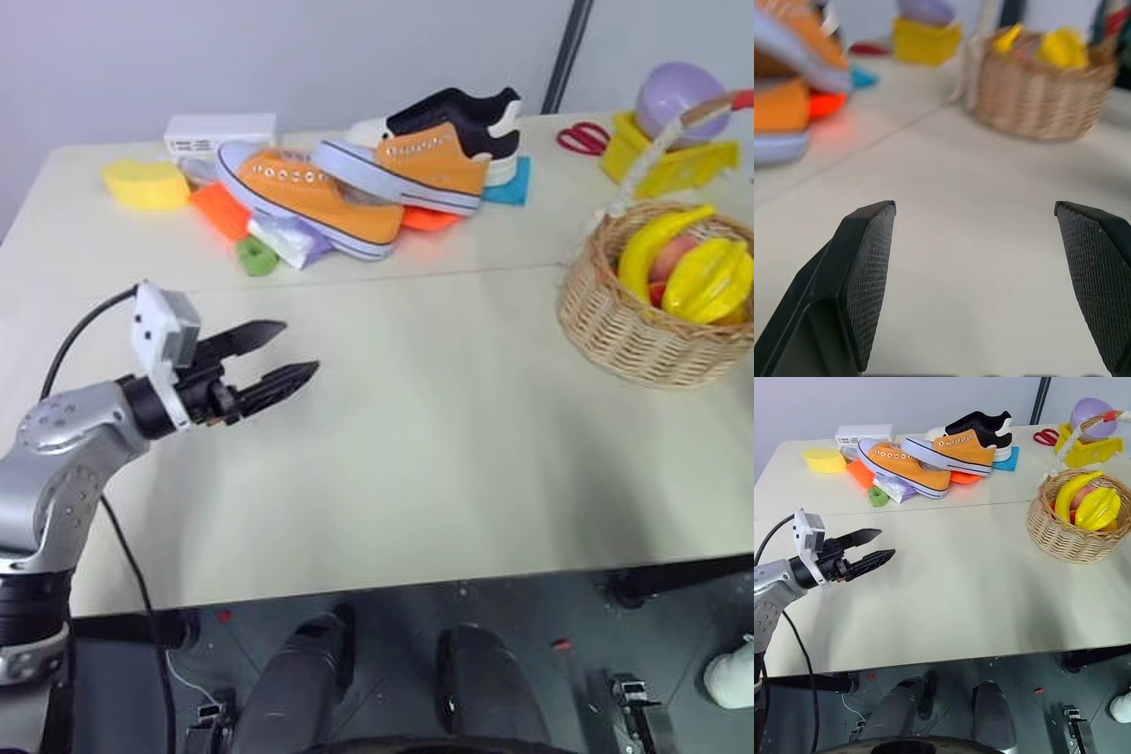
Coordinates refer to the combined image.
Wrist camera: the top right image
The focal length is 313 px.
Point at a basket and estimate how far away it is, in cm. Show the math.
Position in the image: (1042, 95)
Edge pixels: (978, 74), (1104, 100)
Span in the image = √((1104 - 978)² + (100 - 74)²) = 129 px
Physical span ≈ 17.0 cm
Distance from the camera = focal length · physical span / span in the image = 313 · 17.0 / 129 = 41.2 cm
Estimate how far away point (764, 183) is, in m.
0.292
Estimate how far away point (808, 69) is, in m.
0.321
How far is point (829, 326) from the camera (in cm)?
6.0
